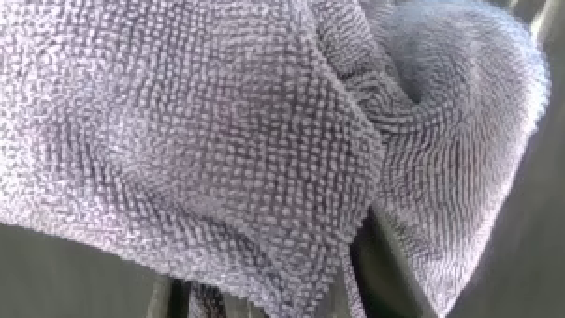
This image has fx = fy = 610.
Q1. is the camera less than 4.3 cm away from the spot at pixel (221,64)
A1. No

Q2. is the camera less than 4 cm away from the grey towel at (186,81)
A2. No

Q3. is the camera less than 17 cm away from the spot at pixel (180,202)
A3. Yes

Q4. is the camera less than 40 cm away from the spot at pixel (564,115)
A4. Yes

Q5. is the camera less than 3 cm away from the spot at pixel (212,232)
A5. No

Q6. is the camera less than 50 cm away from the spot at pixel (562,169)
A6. Yes

